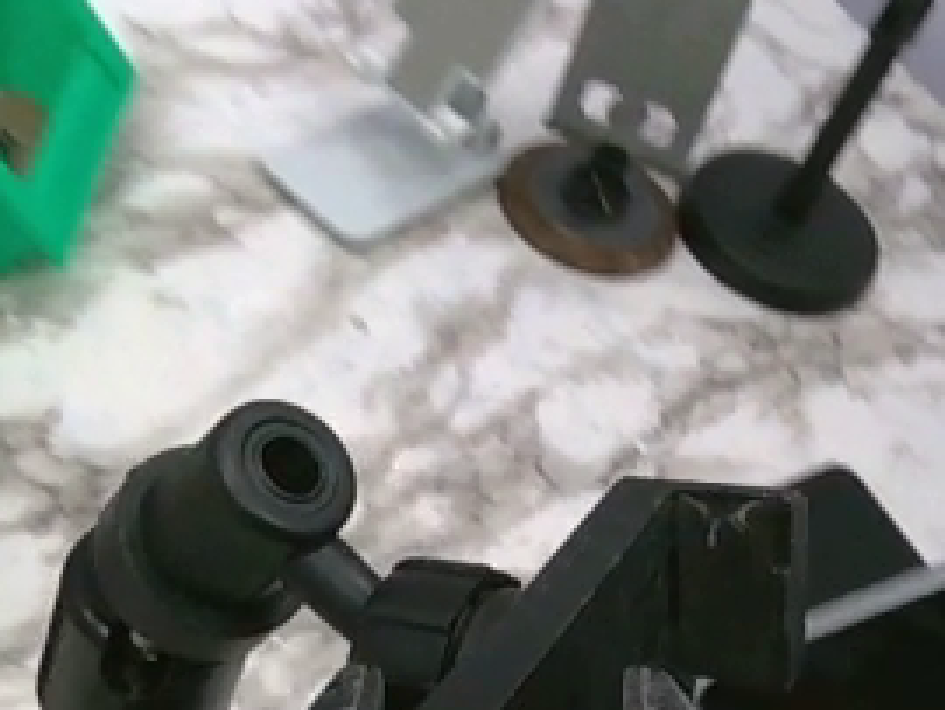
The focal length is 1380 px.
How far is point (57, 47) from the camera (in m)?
0.566
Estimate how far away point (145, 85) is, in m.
0.632
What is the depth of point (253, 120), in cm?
64.3
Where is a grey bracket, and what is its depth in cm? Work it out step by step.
Location: (663, 22)
Opposite edges: (586, 23), (723, 75)
Apparent size = √((723 − 586)² + (75 − 23)²) = 147 px
Real size ≈ 6.6 cm
Depth = focal length × real size / apparent size = 1380 × 6.6 / 147 = 62.0 cm
